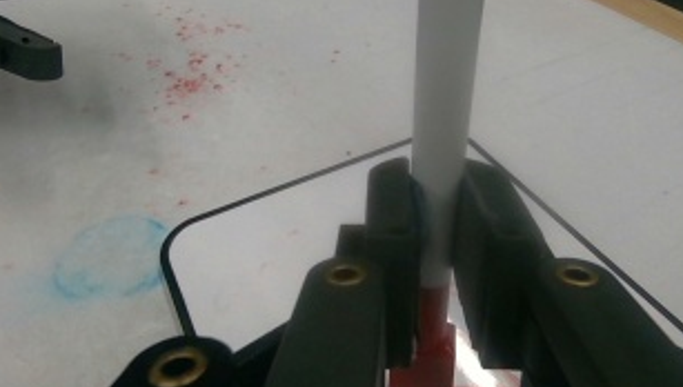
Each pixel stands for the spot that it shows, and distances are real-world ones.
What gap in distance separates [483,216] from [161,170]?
20.5 centimetres

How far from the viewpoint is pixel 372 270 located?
0.07 m

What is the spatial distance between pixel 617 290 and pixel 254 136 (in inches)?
8.82

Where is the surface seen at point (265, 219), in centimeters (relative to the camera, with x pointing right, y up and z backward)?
(-3.3, -1.1, -21.9)

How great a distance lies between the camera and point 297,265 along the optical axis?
200mm

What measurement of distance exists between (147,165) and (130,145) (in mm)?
21

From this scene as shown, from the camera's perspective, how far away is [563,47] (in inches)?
12.91

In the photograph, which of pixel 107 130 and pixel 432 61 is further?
pixel 107 130

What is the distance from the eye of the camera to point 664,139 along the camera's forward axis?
254 millimetres

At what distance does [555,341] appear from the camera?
62 millimetres

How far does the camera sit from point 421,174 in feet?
0.30

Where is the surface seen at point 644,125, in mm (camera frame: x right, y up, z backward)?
(176, 40, -263)

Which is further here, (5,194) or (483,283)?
(5,194)

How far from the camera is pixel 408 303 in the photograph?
0.254 ft

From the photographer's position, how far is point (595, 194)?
0.23 meters

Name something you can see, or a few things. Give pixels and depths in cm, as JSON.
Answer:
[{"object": "white marker", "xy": [450, 65], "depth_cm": 8.1}]

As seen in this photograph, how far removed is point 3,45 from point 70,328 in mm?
117
